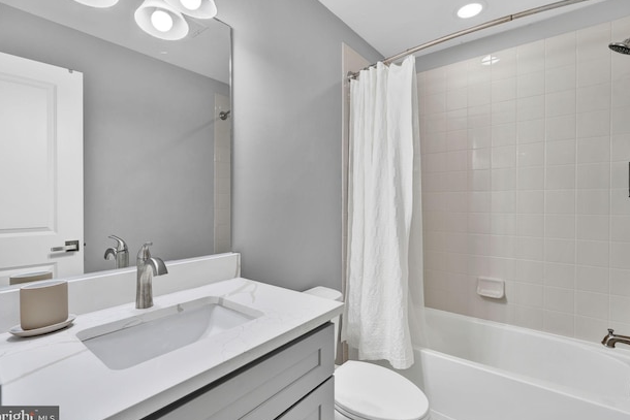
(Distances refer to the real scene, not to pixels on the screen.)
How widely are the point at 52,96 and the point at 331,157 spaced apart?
1.33m

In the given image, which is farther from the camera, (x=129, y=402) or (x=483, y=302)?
(x=483, y=302)

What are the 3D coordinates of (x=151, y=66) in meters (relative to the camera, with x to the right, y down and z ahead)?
(-0.59, -0.52, 1.10)

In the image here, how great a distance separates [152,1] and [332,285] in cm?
163

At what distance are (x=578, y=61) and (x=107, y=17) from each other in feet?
7.93

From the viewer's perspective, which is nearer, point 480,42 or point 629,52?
point 629,52

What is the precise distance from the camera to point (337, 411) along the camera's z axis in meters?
1.23

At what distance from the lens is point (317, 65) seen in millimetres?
1778

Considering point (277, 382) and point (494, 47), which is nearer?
point (277, 382)

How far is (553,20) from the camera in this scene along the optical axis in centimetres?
190

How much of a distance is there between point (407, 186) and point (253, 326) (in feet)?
3.74

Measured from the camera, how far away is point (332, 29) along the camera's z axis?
189 cm

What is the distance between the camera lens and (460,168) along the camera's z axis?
2.23 meters

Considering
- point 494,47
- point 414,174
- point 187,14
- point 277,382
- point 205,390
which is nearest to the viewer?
point 205,390

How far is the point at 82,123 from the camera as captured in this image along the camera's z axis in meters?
0.92

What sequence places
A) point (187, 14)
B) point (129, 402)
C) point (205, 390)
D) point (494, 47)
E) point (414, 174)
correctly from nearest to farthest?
point (129, 402) < point (205, 390) < point (187, 14) < point (414, 174) < point (494, 47)

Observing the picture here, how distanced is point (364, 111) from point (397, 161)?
1.25ft

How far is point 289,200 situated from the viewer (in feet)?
5.27

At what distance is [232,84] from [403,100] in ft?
2.93

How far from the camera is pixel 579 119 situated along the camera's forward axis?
1817 mm

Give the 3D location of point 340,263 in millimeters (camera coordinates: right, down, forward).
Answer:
(166, 349, 1984)

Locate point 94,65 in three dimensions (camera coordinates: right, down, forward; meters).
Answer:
(-0.69, -0.45, 0.96)

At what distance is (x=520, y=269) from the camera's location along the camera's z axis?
2.04 metres
